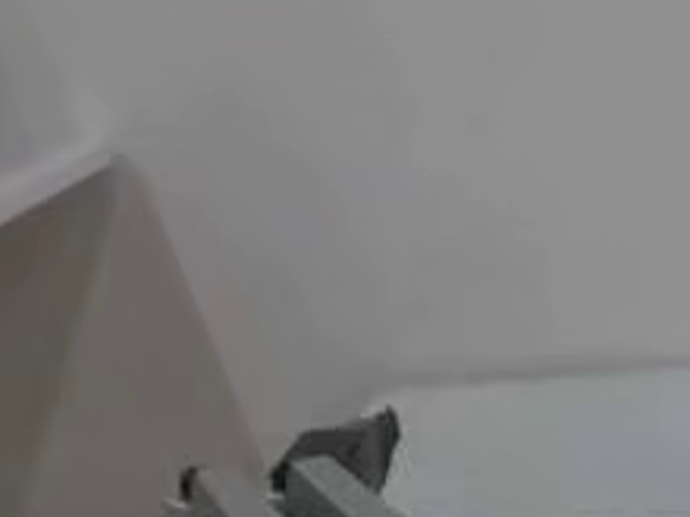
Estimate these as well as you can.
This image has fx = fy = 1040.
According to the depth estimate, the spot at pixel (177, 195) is 0.800 meters from the camera.
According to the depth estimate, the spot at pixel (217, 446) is 0.872 meters from the camera.
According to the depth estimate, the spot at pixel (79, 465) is 0.931 meters from the camera.
